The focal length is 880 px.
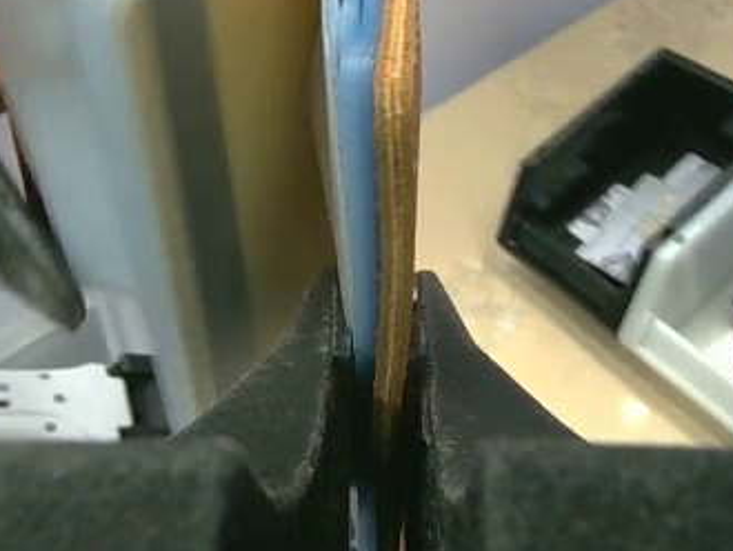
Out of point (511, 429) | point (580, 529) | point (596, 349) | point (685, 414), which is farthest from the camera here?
point (596, 349)

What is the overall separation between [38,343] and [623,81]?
52.8 centimetres

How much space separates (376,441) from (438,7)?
0.698 metres

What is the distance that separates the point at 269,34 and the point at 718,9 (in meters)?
0.700

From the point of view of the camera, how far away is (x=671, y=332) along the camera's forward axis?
52.7 cm

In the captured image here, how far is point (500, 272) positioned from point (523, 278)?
0.062 feet

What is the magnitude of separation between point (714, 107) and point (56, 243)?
1.756 feet

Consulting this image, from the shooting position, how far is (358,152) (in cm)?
9.2

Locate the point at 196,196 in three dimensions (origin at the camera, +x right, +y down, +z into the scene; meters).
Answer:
(-0.028, -0.013, 0.146)

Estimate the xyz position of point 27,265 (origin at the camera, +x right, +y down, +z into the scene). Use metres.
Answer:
(-0.072, -0.002, 0.188)

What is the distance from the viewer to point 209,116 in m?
0.138

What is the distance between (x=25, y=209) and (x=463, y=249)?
509 mm

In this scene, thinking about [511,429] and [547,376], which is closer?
[511,429]

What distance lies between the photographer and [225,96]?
137 mm

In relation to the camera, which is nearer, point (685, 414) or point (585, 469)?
point (585, 469)

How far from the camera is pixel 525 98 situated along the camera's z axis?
0.744 meters

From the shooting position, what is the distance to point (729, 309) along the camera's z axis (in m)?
0.555

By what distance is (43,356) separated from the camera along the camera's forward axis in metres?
0.752

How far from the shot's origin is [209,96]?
0.445 ft

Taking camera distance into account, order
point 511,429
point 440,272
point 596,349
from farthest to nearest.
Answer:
point 440,272 → point 596,349 → point 511,429

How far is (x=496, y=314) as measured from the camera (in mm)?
628

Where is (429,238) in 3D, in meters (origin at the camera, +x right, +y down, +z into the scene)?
(0.050, -0.030, 0.689)
